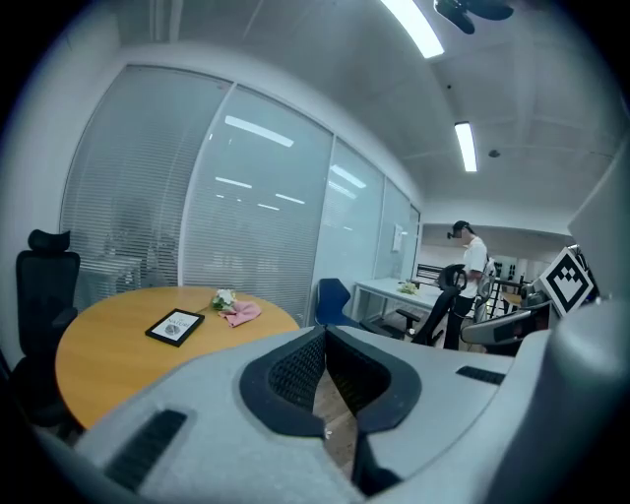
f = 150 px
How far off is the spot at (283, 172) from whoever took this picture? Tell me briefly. The distance between the lens and the spot at (283, 172) is 1.13m.
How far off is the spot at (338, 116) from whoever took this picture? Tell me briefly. The distance between the lens and the spot at (338, 116) is 1.39m.
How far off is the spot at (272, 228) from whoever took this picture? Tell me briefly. The distance between the lens and the spot at (272, 228) is 1.14m.
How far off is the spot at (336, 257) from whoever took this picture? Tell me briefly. The distance between the lens and the spot at (336, 257) is 1.57m.
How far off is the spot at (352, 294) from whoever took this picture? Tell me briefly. The distance between the lens and the spot at (352, 294) is 1.82m.
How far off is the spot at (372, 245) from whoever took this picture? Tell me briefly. The distance between the lens and the spot at (372, 245) is 1.97m.
